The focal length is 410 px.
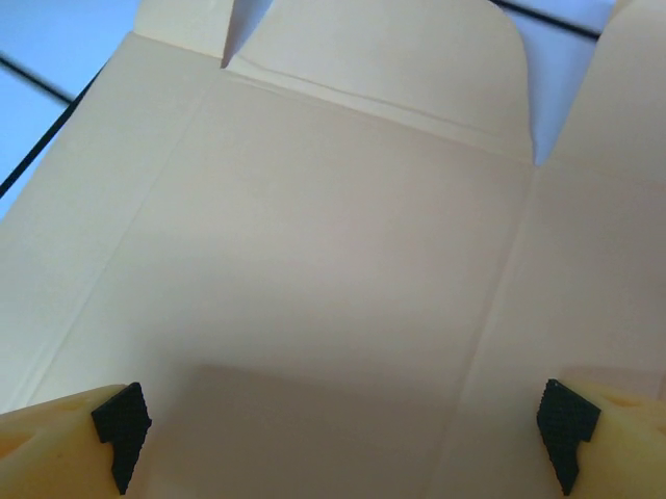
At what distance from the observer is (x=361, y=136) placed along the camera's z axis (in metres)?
0.123

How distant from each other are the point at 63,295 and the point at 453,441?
0.382 feet

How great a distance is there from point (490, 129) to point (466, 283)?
46 mm

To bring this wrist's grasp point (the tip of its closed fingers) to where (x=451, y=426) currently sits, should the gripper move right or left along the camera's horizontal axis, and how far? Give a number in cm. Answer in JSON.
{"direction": "right", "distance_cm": 2.6}

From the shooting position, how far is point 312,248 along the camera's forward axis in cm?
11.5

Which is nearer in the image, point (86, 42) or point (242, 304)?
point (242, 304)

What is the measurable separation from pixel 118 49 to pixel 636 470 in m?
0.186

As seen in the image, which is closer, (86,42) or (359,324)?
(359,324)

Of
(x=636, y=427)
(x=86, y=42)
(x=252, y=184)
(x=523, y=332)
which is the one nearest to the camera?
(x=636, y=427)

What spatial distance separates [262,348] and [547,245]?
0.261 ft

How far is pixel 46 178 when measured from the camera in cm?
13.6

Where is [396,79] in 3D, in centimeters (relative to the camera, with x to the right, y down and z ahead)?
(2.0, -5.4, 12.7)

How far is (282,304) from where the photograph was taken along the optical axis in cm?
11.2

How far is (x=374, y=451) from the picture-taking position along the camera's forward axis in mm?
99

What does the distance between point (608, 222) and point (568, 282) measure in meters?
0.019

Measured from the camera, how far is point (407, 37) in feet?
0.430

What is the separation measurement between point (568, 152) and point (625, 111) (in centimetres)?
2.0

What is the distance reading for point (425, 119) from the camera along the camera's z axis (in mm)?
122

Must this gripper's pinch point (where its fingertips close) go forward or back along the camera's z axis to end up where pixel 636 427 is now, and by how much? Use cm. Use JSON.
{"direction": "back", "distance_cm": 2.6}

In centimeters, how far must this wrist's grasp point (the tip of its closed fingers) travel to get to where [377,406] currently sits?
1.3

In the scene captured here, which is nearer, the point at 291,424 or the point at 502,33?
the point at 291,424

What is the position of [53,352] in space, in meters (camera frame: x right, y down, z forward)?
(-0.081, 0.029, 0.117)

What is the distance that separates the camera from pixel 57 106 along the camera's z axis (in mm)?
144

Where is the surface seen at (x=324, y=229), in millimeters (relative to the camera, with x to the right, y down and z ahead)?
(-2, -7, 117)

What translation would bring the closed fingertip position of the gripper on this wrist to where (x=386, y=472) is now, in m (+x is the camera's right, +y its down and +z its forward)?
(0.011, 0.018, 0.004)

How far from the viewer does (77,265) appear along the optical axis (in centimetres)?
12.5

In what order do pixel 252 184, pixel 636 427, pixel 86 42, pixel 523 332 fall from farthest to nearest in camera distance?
pixel 86 42
pixel 252 184
pixel 523 332
pixel 636 427
